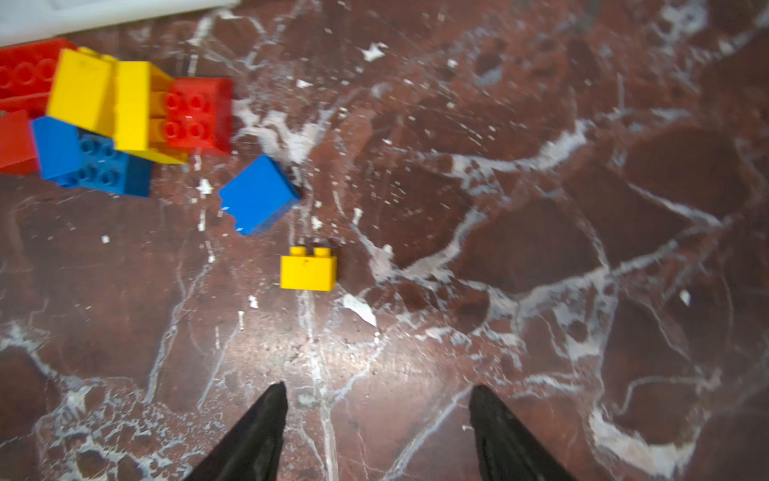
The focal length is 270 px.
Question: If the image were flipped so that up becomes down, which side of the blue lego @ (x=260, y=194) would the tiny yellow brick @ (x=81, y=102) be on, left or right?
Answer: left

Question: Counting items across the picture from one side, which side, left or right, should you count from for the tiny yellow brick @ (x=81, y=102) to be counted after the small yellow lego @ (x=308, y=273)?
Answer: right

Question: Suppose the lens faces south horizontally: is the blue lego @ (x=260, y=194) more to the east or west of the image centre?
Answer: east

